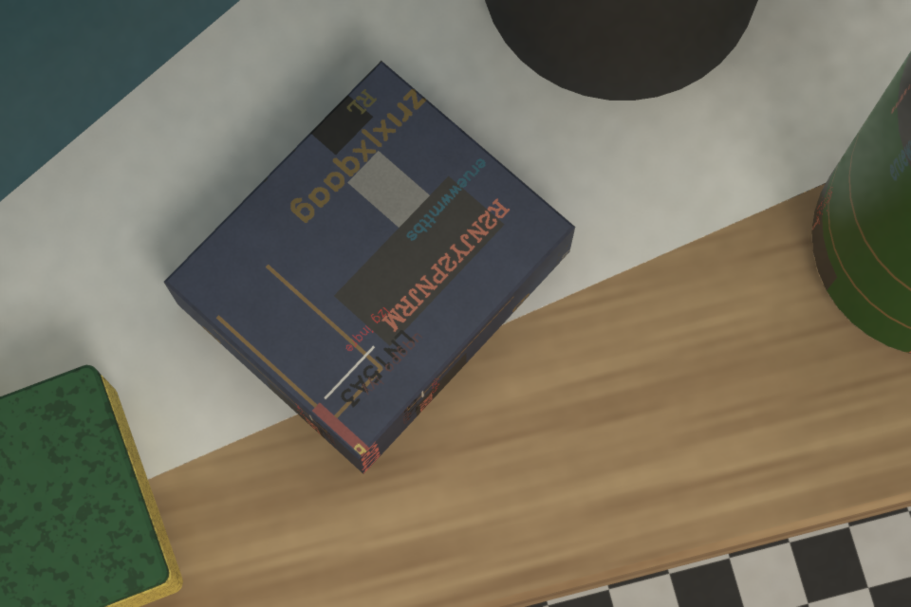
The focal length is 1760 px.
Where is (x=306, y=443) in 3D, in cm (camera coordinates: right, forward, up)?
(-4.1, 47.9, -3.8)

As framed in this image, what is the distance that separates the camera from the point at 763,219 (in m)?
0.49

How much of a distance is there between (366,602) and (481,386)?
0.07m

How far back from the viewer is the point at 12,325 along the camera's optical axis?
1.596 ft

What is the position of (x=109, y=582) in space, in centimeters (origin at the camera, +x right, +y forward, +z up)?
(-8.7, 43.9, -7.0)

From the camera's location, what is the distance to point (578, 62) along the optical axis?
0.48 metres

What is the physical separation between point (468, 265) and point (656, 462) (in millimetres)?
75

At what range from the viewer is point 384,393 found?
1.493 feet

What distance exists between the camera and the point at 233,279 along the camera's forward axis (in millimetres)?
463

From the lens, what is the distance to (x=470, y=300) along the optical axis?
461 mm

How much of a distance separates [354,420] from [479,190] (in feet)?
0.23

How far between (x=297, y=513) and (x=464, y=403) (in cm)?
5.4

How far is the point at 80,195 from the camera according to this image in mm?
496

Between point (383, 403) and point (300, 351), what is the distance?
26mm

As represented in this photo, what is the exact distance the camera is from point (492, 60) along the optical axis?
0.51 meters

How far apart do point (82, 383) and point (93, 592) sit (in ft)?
0.18

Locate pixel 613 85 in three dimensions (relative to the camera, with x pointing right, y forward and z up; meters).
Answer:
(0.044, 0.492, 0.061)

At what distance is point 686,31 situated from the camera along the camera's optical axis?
1.508ft
